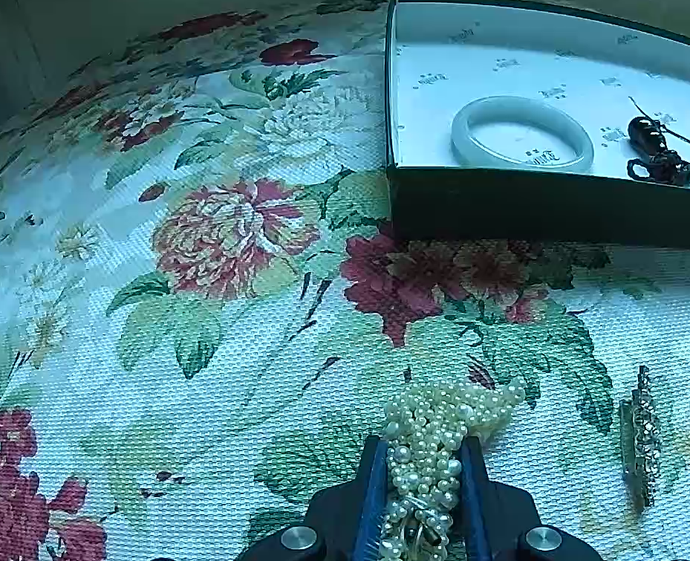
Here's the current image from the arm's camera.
Question: How far from the camera would you say pixel (611, 438) is?
Answer: about 12 centimeters

Question: How far from the camera would you say pixel (142, 463) is?
Answer: about 13 centimeters

Question: How far from the camera would you say pixel (208, 386) is?
Answer: about 15 centimeters

